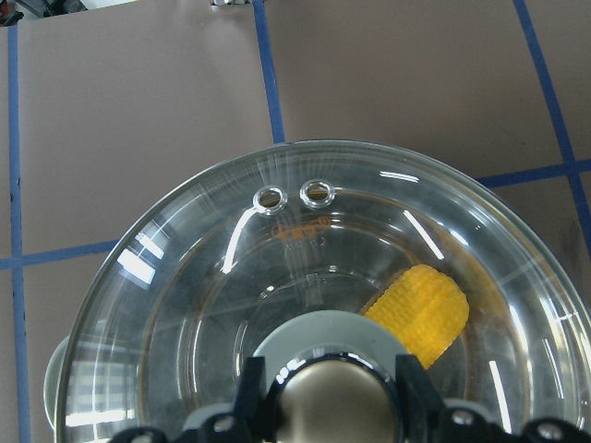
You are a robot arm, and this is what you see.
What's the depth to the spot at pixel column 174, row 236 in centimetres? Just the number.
23.6

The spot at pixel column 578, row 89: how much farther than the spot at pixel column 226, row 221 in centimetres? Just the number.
12.4

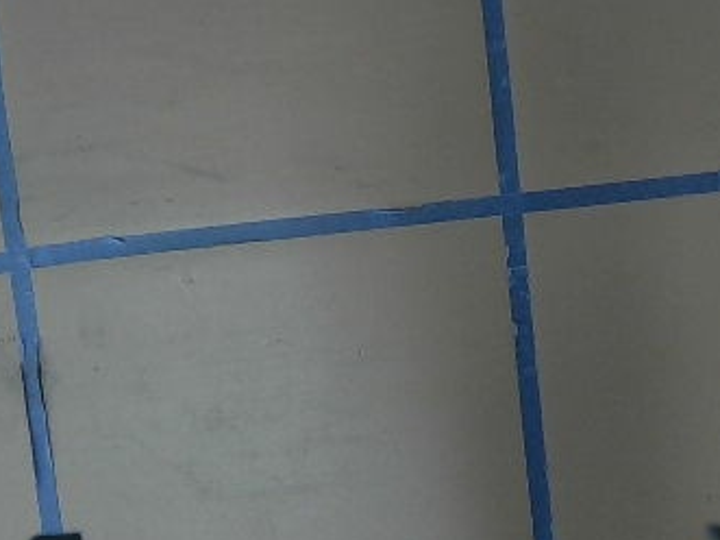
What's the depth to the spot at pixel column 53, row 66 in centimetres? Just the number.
46.8

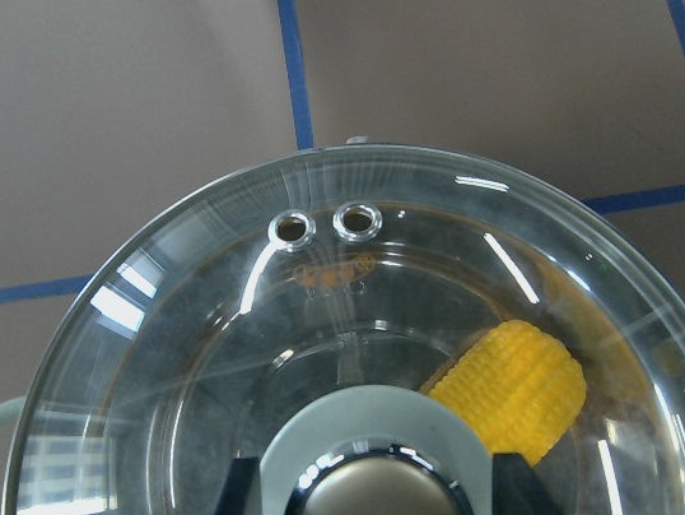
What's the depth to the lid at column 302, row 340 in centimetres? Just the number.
26.2

